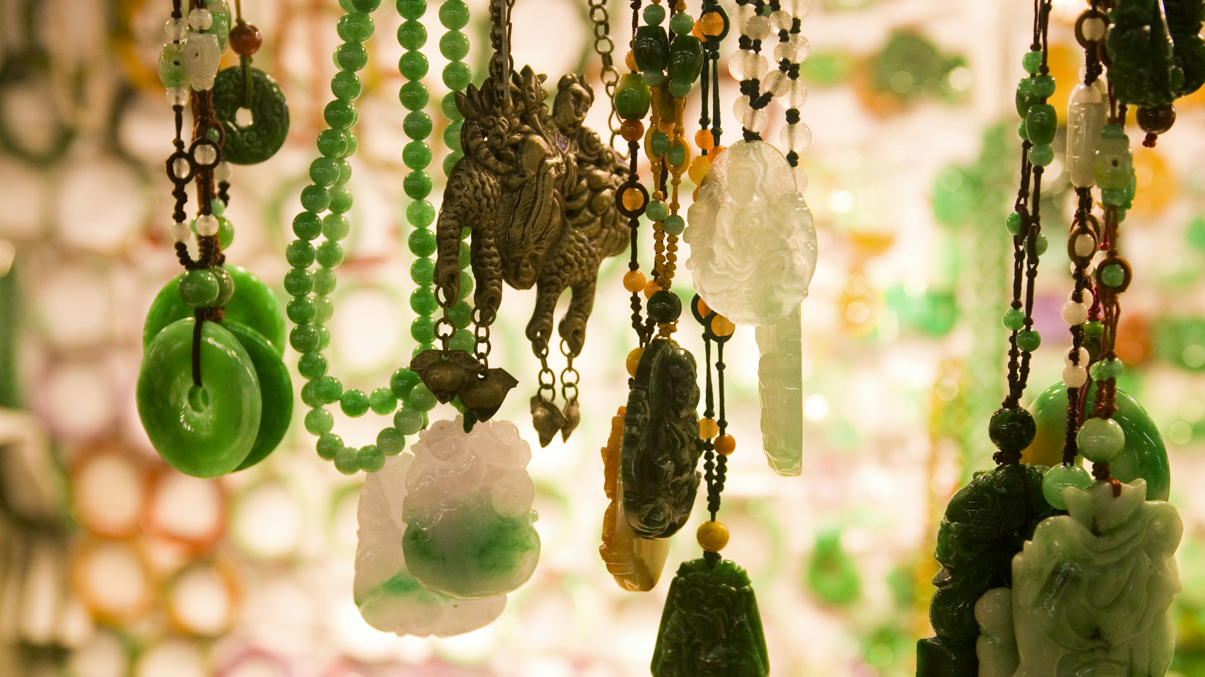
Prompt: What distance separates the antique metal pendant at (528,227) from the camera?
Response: 27.2 cm

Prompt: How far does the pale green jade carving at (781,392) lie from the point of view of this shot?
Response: 26.7 cm

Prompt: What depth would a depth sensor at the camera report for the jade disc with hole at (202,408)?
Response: 27.8 cm

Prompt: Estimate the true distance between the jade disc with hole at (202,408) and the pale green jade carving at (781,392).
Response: 10.4 cm

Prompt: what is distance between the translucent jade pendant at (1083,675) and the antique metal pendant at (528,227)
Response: 12.0 cm

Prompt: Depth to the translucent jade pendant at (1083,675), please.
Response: 24.5 cm

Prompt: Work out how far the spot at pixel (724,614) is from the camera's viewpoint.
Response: 27.5 cm

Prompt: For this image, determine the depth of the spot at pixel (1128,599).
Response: 24.3 cm

